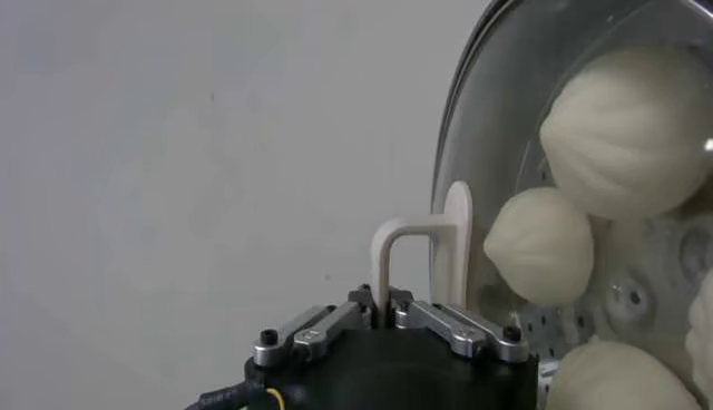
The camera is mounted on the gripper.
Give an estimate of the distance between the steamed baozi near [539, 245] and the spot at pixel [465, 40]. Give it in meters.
about 0.293 meters

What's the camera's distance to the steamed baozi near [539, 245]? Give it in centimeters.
about 24.5 centimeters

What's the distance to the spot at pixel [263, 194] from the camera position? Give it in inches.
about 17.8 inches

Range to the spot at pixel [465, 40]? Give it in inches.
about 17.1 inches

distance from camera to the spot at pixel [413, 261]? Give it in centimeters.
about 47.0 centimeters

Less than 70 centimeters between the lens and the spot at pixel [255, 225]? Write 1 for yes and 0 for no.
1

